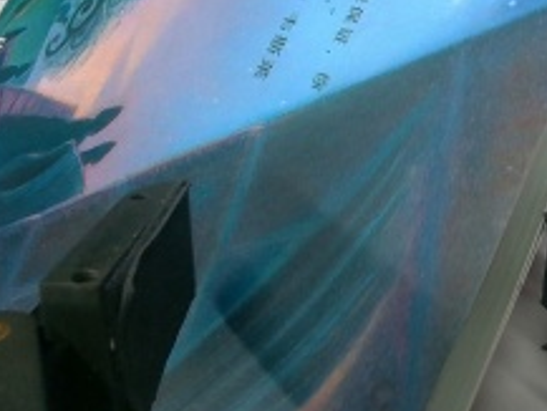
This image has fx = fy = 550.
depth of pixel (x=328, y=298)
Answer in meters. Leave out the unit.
0.096
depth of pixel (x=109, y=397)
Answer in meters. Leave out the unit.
0.071
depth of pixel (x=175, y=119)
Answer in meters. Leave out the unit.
0.155
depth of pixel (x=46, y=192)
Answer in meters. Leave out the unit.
0.172
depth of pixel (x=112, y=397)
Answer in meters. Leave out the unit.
0.071
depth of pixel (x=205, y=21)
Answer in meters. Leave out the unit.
0.168
